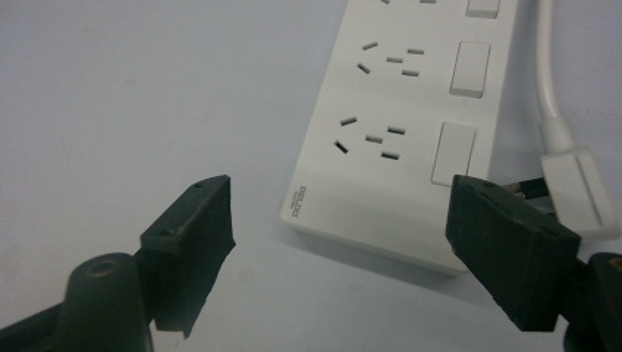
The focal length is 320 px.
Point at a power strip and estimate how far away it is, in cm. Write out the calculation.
Pixel: (401, 134)
Edges: (319, 100), (494, 139)
Size in pixels = √((494 - 319)² + (139 - 100)²) = 179 px
Real size ≈ 8.3 cm
Distance from the camera = focal length × real size / size in pixels = 320 × 8.3 / 179 = 14.8 cm
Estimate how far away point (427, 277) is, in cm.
15.1
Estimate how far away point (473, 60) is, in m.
0.149
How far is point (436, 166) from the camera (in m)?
0.140
